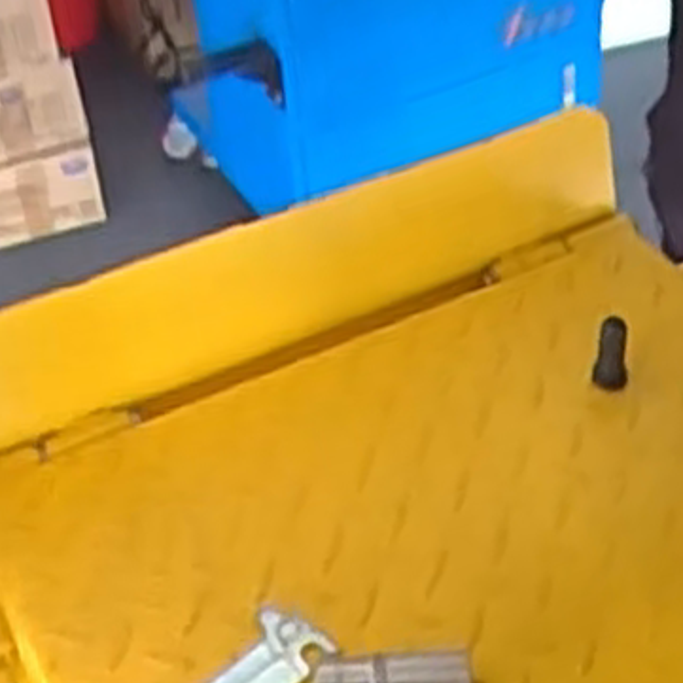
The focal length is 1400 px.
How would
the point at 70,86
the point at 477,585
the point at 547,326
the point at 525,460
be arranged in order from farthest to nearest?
the point at 70,86 > the point at 547,326 > the point at 525,460 > the point at 477,585

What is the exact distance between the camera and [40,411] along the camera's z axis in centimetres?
87.7

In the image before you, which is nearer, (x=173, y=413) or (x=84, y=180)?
(x=173, y=413)

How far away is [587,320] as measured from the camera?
36.57 inches

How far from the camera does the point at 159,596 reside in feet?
2.51

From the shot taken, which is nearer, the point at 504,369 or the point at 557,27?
the point at 504,369

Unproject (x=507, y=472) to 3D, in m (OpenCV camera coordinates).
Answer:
(0.099, 0.077, 0.831)

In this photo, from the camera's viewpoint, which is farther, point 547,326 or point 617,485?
point 547,326

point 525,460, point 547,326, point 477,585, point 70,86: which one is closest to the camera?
point 477,585

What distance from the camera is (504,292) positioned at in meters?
0.96

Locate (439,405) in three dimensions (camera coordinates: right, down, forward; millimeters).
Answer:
(63, 41, 891)

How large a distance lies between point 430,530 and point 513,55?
1.78 metres

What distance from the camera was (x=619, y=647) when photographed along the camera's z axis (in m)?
0.73

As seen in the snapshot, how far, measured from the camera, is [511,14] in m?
2.37

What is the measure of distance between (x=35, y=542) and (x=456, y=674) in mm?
251

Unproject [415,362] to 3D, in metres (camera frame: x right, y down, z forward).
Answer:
(0.049, 0.014, 0.920)

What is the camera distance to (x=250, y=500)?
806 mm

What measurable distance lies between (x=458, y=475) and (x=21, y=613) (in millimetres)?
257

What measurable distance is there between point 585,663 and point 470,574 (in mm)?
80

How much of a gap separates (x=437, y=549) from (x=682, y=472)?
15.9 cm

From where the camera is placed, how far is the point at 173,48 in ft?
8.48

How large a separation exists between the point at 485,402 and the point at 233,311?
17.3cm

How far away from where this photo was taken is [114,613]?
759 mm
